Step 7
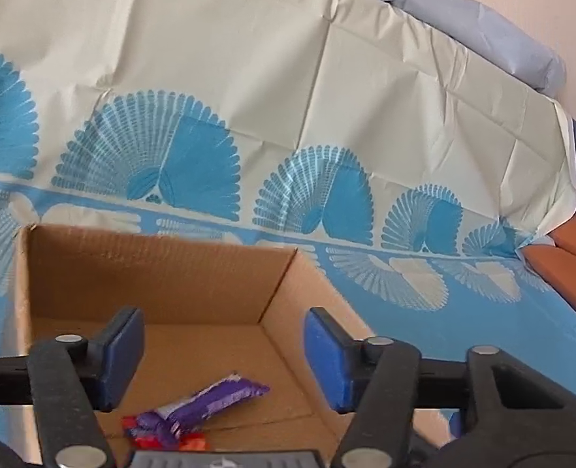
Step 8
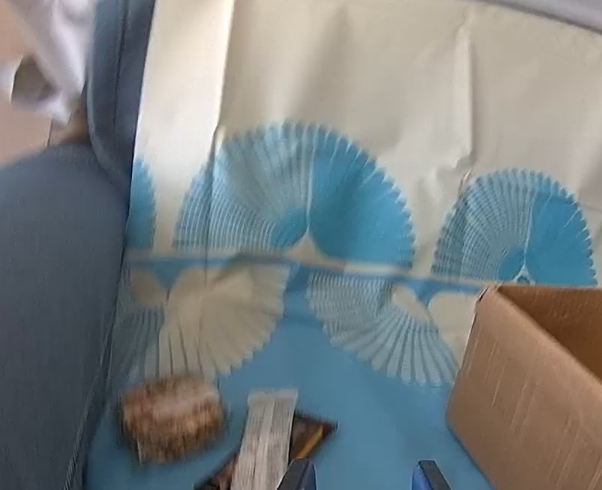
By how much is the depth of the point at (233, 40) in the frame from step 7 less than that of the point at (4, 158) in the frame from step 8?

14.2 cm

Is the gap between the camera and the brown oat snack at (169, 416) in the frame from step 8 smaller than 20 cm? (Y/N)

N

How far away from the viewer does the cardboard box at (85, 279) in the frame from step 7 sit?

40.1 cm

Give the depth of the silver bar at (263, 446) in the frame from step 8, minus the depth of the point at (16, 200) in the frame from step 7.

-15.1 cm

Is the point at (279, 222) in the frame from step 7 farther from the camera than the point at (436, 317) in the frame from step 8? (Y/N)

Y

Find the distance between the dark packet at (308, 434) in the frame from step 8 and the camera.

38.9 cm

